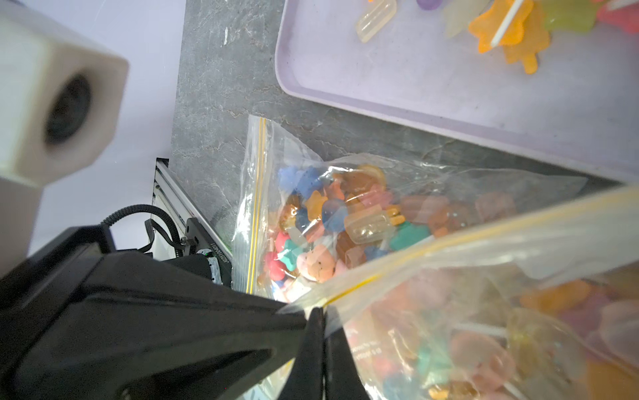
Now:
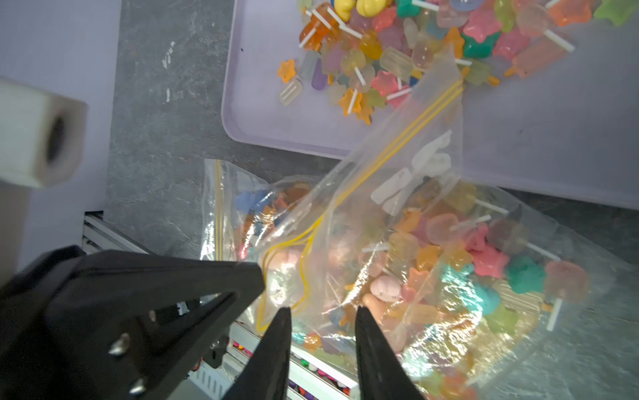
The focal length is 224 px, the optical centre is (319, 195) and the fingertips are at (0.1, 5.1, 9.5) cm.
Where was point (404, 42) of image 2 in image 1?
out of view
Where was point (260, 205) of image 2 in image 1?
[308, 188]
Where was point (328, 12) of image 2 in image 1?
out of view
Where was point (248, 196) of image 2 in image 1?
[295, 173]
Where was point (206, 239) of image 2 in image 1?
[243, 214]
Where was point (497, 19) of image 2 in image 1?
out of view
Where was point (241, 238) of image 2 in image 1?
[279, 223]
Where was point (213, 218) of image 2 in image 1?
[251, 191]
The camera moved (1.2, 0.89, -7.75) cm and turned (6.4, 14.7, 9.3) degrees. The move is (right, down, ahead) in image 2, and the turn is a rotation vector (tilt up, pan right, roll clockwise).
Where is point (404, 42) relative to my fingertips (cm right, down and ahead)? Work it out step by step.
Same point in image 1: out of view, so can't triangulate
Depth ~ 17.8 cm
Right of the camera ~ 6.7 cm
Down from the camera ~ -11.3 cm
Offset = (right, down, depth) - fingertips = (6.7, -11.3, 17.8) - (0.1, 5.1, 9.5) = (6.6, -16.4, 8.3) cm
If I closed now, would that point be between the fingertips? no
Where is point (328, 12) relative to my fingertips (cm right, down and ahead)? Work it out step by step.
Same point in image 1: out of view, so can't triangulate
Depth ~ 20.1 cm
Right of the camera ~ 0.8 cm
Down from the camera ~ -15.3 cm
Offset = (right, down, depth) - fingertips = (0.8, -15.3, 20.1) - (0.1, 5.1, 9.5) = (0.7, -20.4, 10.6) cm
If I closed now, would that point be between the fingertips? no
